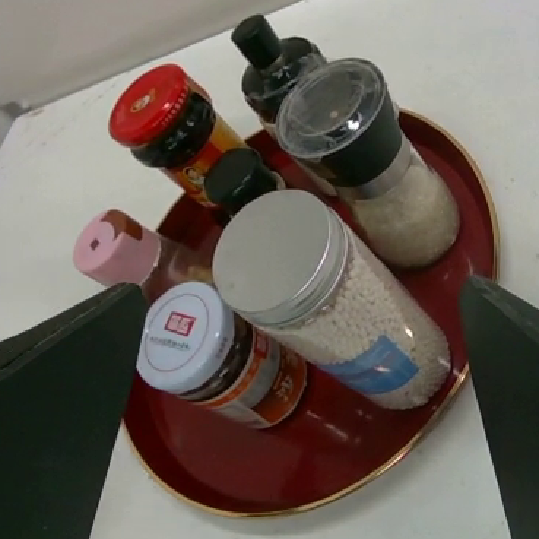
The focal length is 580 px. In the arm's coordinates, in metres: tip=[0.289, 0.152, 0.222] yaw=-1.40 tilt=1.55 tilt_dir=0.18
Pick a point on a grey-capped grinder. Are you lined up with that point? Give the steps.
Grey-capped grinder: pixel (339, 114)
Spot straight below the gripper: (512, 471)
Offset right in the image ~ -0.017 m
Offset up in the image ~ 0.138 m
Image right, in the arm's axes = (cos(yaw), sin(yaw)) = (cos(-1.40), sin(-1.40)) = (0.170, -0.985)
Image up, in the arm's axes = (-sin(yaw), cos(yaw)) = (0.985, 0.170)
Move = offset right * image right + offset up * image up = -0.017 * (0.170, -0.985) + 0.138 * (0.985, 0.170) = (0.133, 0.040) m
Goal = tip + move = (0.289, 0.152) + (0.133, 0.040) = (0.422, 0.192) m
Distance to move = sqrt(0.133**2 + 0.040**2) = 0.139 m
Lined up (within 0.02 m)? 0.139 >= 0.02, so no
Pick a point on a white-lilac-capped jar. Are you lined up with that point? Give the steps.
White-lilac-capped jar: pixel (186, 338)
Spot straight below the gripper: (512, 471)
Offset right in the image ~ -0.133 m
Offset up in the image ~ 0.064 m
Image right, in the arm's axes = (cos(yaw), sin(yaw)) = (cos(-1.40), sin(-1.40)) = (0.170, -0.985)
Image up, in the arm's axes = (-sin(yaw), cos(yaw)) = (0.985, 0.170)
Move = offset right * image right + offset up * image up = -0.133 * (0.170, -0.985) + 0.064 * (0.985, 0.170) = (0.040, 0.142) m
Goal = tip + move = (0.289, 0.152) + (0.040, 0.142) = (0.329, 0.294) m
Distance to move = sqrt(0.040**2 + 0.142**2) = 0.148 m
Lined up (within 0.02 m)? 0.148 >= 0.02, so no
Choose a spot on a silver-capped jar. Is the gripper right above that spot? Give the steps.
Silver-capped jar: pixel (281, 257)
Spot straight below the gripper: (512, 471)
Offset right in the image ~ -0.040 m
Offset up in the image ~ 0.053 m
Image right, in the arm's axes = (cos(yaw), sin(yaw)) = (cos(-1.40), sin(-1.40)) = (0.170, -0.985)
Image up, in the arm's axes = (-sin(yaw), cos(yaw)) = (0.985, 0.170)
Move = offset right * image right + offset up * image up = -0.040 * (0.170, -0.985) + 0.053 * (0.985, 0.170) = (0.045, 0.048) m
Goal = tip + move = (0.289, 0.152) + (0.045, 0.048) = (0.334, 0.200) m
Distance to move = sqrt(0.045**2 + 0.048**2) = 0.066 m
Lined up (within 0.02 m)? 0.066 >= 0.02, so no
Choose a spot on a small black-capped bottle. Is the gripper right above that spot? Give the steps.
Small black-capped bottle: pixel (237, 174)
Spot straight below the gripper: (512, 471)
Offset right in the image ~ -0.097 m
Offset up in the image ~ 0.154 m
Image right, in the arm's axes = (cos(yaw), sin(yaw)) = (cos(-1.40), sin(-1.40)) = (0.170, -0.985)
Image up, in the arm's axes = (-sin(yaw), cos(yaw)) = (0.985, 0.170)
Move = offset right * image right + offset up * image up = -0.097 * (0.170, -0.985) + 0.154 * (0.985, 0.170) = (0.135, 0.122) m
Goal = tip + move = (0.289, 0.152) + (0.135, 0.122) = (0.424, 0.274) m
Distance to move = sqrt(0.135**2 + 0.122**2) = 0.182 m
Lined up (within 0.02 m)? 0.182 >= 0.02, so no
